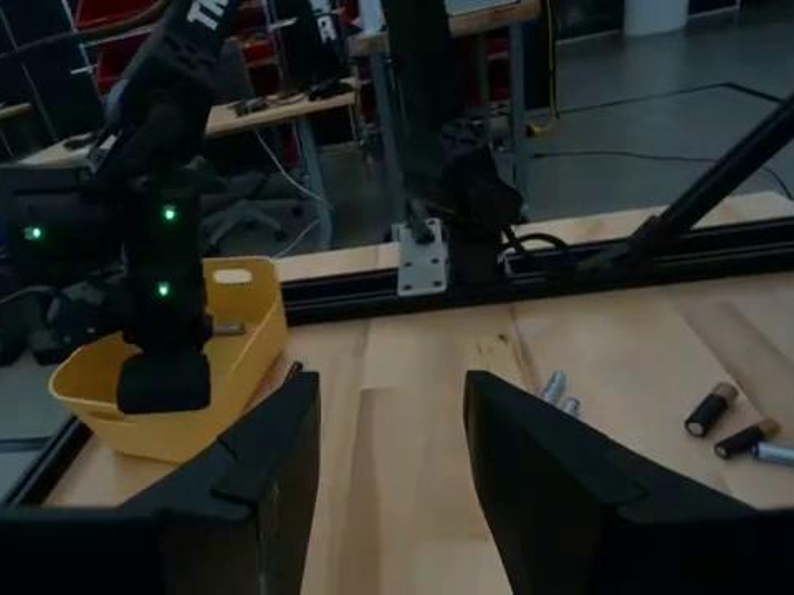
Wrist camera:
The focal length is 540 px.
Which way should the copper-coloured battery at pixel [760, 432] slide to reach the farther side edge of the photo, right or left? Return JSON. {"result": "left"}
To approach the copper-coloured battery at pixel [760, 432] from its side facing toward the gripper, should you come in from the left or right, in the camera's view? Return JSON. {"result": "left"}
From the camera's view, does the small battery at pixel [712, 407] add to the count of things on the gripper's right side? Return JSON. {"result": "yes"}
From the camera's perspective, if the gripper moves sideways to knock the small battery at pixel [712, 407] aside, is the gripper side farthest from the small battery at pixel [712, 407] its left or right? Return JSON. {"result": "left"}
